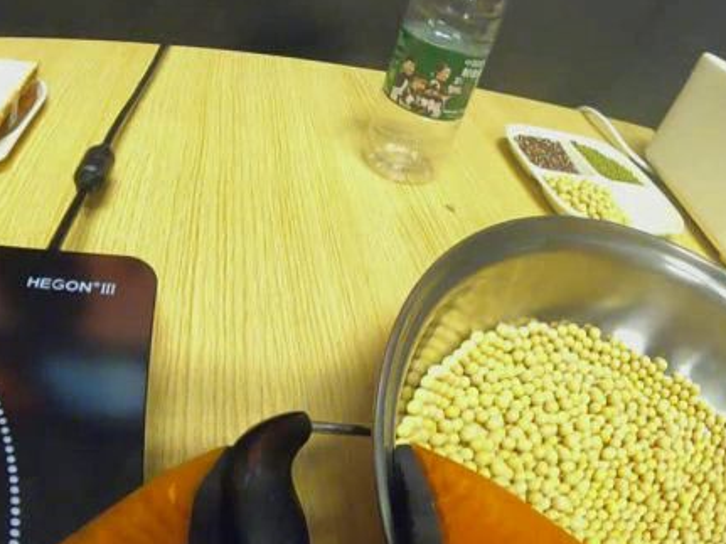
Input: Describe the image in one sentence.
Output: A gripper with orange and black fingers is at the rim of a metal bowl of pale yellow beans on a wood-grain table, with a black HEGON device, a clear bottle with a green label and a white divided tray nearby.
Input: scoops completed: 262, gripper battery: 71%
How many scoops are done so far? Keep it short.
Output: 262 scoops
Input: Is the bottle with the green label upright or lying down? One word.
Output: Upright
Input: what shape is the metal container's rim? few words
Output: Round, curved rim
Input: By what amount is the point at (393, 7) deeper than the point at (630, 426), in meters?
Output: 0.315 m
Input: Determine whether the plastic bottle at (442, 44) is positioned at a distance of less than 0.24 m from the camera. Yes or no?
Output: No
